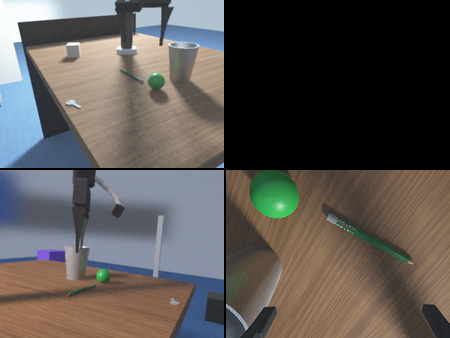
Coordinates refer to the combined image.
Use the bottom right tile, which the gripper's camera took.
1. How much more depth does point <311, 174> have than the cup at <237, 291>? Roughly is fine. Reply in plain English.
Close to 4 cm.
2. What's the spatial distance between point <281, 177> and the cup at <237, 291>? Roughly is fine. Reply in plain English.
Just about 10 cm.
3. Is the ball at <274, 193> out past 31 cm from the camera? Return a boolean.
false
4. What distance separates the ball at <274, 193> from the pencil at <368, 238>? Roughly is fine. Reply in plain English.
It's about 10 cm.
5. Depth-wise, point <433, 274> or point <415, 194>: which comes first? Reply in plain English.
Point <415, 194> is nearer the lens.
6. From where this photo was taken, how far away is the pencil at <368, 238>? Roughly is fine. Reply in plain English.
It's roughly 19 cm from the lens.
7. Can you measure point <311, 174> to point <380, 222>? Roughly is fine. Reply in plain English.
My estimate is 9 cm.
